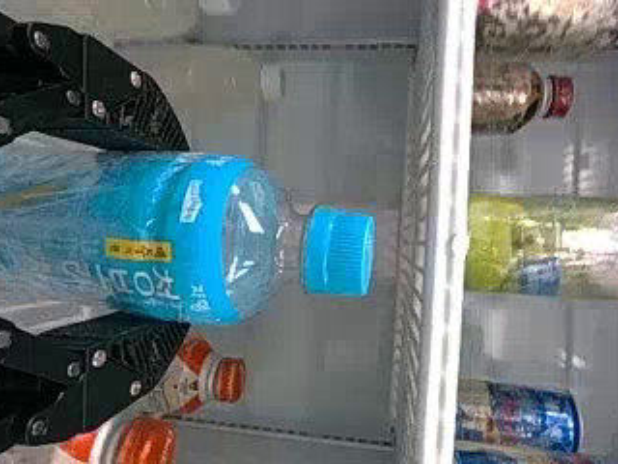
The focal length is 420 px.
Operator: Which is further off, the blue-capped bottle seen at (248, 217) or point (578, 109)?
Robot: From the camera's viewpoint, the farther of the blue-capped bottle seen at (248, 217) and point (578, 109) is point (578, 109).
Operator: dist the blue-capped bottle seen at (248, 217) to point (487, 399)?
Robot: Point (487, 399) lies at a distance from the blue-capped bottle seen at (248, 217) of about 28.6 cm.
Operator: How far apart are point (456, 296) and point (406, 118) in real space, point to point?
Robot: The vector from point (456, 296) to point (406, 118) has a length of 38.5 cm.
